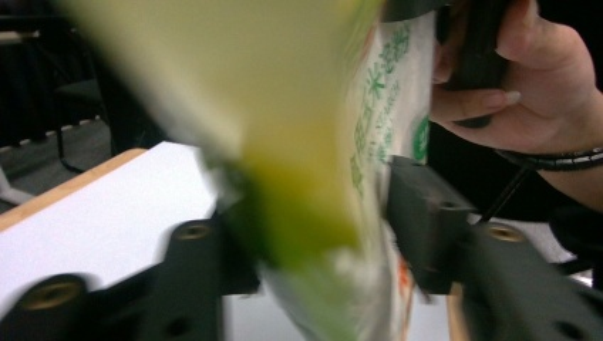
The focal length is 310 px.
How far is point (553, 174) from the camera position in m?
0.262

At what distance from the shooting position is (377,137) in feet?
0.333

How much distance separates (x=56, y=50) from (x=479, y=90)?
1800mm

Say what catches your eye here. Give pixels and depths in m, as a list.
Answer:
- bag (383, 107): 0.104 m

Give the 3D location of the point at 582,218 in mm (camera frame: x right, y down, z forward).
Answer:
(315, 53, 344)

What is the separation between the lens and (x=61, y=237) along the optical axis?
1.193ft

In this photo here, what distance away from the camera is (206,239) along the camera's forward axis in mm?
69

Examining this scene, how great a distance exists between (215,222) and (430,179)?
5.9 cm

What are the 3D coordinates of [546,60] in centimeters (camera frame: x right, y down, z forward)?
(12.0, -5.4, 15.0)

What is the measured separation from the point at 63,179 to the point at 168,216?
160.1 centimetres

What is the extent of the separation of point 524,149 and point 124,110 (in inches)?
57.99

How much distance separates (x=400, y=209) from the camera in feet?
0.296

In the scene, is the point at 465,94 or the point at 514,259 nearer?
the point at 514,259

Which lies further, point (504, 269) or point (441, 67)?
point (441, 67)

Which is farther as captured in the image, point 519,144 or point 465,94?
point 519,144

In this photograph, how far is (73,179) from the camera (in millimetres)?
502

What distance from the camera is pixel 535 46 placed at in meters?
0.139

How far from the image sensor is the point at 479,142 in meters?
0.216
